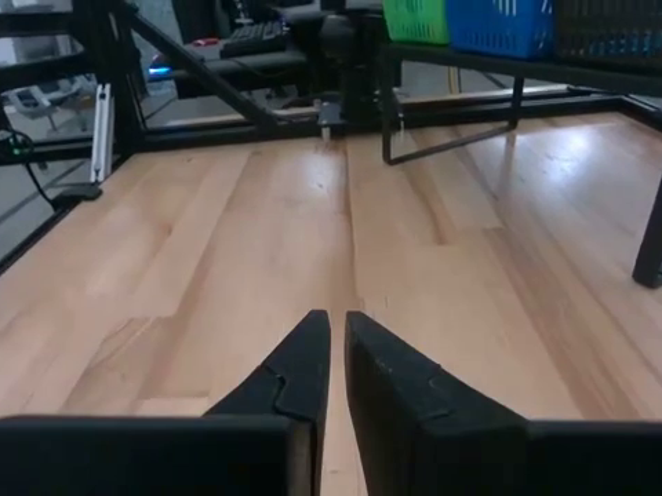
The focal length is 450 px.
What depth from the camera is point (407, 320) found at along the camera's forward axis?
0.314 m

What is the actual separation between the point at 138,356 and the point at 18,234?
0.297m

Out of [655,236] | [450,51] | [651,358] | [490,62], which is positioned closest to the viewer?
[651,358]

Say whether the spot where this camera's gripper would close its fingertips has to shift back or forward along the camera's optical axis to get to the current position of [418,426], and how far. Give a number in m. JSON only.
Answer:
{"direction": "back", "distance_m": 0.049}

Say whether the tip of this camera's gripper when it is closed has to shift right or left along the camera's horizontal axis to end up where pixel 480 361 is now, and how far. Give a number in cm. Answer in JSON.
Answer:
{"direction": "right", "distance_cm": 8.7}

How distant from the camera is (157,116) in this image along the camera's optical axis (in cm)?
84.6

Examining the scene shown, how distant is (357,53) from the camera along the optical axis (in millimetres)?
615

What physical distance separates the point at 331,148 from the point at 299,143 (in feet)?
0.188

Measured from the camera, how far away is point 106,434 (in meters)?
0.032

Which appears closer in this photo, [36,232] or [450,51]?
[450,51]

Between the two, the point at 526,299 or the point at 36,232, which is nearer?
the point at 526,299

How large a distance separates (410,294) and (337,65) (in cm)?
42.3

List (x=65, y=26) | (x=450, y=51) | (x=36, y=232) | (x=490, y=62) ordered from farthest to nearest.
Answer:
1. (x=65, y=26)
2. (x=36, y=232)
3. (x=450, y=51)
4. (x=490, y=62)

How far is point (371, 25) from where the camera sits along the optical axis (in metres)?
0.612

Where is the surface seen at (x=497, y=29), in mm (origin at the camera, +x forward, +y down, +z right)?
(348, -166, 126)

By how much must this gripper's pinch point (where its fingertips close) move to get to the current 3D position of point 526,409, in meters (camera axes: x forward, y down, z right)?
(0.136, 0.068, 0.101)

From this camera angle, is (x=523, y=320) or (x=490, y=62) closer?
(x=523, y=320)

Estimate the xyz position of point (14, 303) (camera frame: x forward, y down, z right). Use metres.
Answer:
(0.362, 0.048, -0.271)

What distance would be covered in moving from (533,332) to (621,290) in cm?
8.4

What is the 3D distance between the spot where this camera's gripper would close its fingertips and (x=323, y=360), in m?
0.031

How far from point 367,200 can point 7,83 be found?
1.983 ft

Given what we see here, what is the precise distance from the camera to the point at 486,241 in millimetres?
392

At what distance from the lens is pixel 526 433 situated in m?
0.038

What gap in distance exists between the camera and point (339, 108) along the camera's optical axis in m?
0.707

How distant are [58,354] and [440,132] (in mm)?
547

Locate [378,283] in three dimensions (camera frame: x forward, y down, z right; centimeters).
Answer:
(35.2, 2.7, 3.6)

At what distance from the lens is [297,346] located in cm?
8.2
